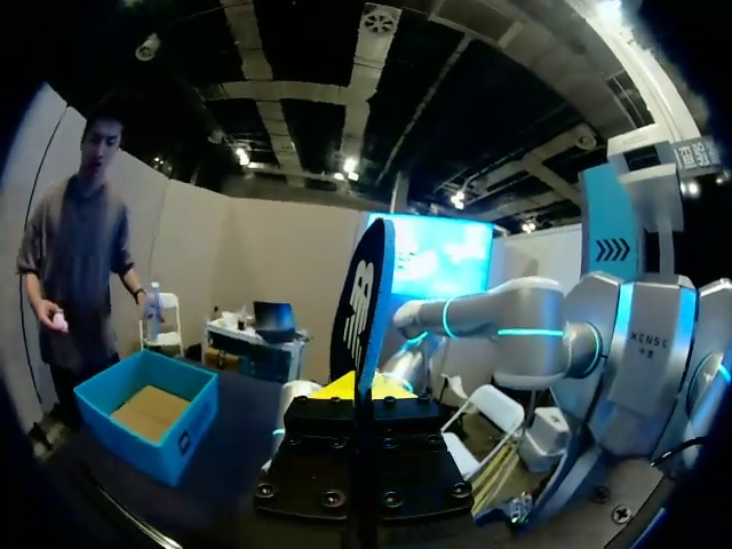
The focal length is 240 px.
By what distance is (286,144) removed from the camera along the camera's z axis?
199.85 inches

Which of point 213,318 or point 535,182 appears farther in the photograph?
point 535,182

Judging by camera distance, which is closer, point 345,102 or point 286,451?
point 286,451

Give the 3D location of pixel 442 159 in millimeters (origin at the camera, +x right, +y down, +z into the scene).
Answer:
(1767, -2742, 4826)

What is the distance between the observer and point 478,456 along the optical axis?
1446 mm

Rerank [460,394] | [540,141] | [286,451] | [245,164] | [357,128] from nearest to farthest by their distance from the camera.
[286,451] → [460,394] → [540,141] → [357,128] → [245,164]

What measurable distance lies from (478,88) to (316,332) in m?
4.232

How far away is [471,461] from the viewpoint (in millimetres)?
928

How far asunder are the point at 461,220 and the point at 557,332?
1.547 m

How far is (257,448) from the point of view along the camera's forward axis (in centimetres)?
49.1

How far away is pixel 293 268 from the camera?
89.21 inches

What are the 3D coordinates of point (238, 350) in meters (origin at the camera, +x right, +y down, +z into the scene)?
(-0.944, 0.529, 1.589)

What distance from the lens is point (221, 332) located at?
1541 millimetres

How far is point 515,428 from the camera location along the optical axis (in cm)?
84.3

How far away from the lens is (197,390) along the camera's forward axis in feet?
1.871

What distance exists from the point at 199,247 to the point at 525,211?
7547mm

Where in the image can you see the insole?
(364, 292)

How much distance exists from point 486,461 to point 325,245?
213.8cm
